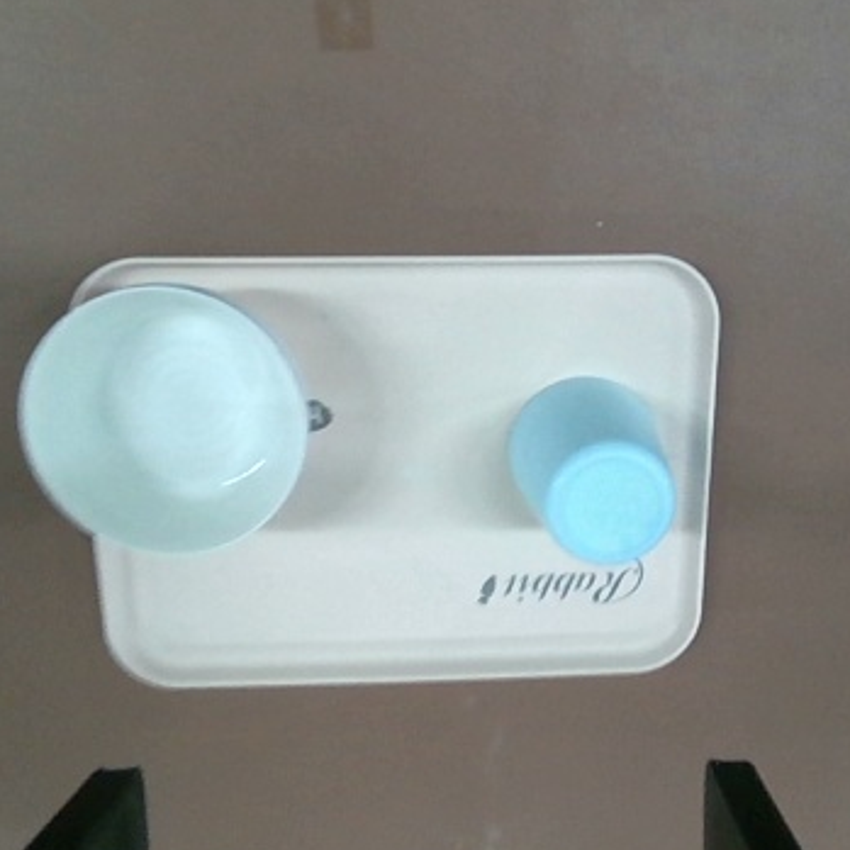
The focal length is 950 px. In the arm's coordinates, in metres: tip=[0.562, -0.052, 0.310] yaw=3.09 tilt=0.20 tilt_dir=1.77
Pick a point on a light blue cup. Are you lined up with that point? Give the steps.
Light blue cup: pixel (588, 461)
Spot straight below the gripper: (435, 376)
Offset right in the picture ~ 0.063 m
Offset up in the picture ~ -0.019 m
Picture right, in the arm's axes = (cos(yaw), sin(yaw)) = (cos(3.09), sin(3.09)) = (-0.999, 0.052)
Picture up, in the arm's axes = (-sin(yaw), cos(yaw)) = (-0.052, -0.999)
Move = offset right * picture right + offset up * picture up = 0.063 * (-0.999, 0.052) + (-0.019) * (-0.052, -0.999) = (-0.062, 0.022) m
Target = tip + move = (0.562, -0.052) + (-0.062, 0.022) = (0.500, -0.030) m
Length of the move = sqrt((-0.062)**2 + 0.022**2) = 0.066 m
Lined up (within 0.02 m)? 0.066 >= 0.02, so no
